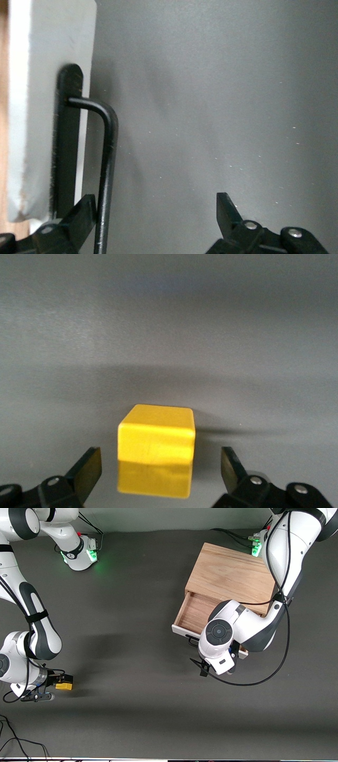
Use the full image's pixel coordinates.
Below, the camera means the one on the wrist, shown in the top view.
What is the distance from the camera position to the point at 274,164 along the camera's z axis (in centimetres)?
28.8

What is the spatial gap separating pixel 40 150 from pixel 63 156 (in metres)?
0.020

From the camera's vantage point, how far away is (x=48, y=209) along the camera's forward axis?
128 millimetres

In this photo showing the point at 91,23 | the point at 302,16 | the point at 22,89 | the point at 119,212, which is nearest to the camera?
the point at 22,89

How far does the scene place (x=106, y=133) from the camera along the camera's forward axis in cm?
13.5

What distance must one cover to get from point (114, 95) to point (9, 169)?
0.615 feet

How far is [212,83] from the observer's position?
0.273 m

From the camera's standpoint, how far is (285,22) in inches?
10.14

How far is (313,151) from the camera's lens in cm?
28.3

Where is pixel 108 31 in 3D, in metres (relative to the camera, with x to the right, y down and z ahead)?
(-0.081, -0.127, 0.265)

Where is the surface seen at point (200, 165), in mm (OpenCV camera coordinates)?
(42, 52, 292)

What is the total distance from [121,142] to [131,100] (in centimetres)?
6.1

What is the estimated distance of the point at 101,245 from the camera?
141 millimetres

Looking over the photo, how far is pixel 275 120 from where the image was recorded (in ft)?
0.912

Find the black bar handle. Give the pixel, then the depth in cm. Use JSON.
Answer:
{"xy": [108, 169], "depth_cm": 13.7}

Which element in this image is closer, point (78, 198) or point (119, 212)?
point (78, 198)

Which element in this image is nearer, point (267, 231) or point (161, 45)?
point (267, 231)

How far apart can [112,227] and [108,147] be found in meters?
0.230
